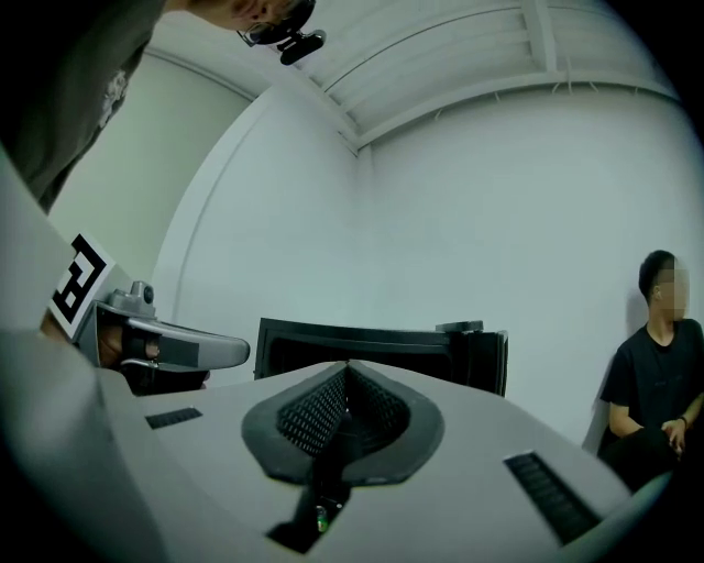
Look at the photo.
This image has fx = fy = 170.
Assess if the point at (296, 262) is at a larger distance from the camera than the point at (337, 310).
No
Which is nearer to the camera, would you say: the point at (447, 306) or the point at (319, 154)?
The point at (447, 306)
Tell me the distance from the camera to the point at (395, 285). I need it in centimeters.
Roughly 99cm
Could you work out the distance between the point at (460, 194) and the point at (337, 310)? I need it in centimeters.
Roughly 105cm
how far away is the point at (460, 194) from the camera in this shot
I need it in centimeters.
Roughly 85cm
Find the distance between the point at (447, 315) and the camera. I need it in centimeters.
Roughly 79cm
